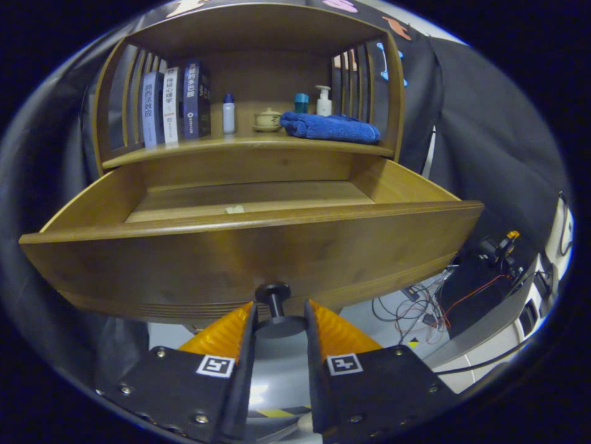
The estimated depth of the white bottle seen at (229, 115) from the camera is 18 inches.
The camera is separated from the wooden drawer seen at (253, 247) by 5 inches.
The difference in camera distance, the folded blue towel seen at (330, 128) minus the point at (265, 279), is 8 inches.
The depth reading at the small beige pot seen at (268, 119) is 19 inches.
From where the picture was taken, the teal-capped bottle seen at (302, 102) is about 19 inches away.
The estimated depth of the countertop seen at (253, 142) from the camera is 11 inches.
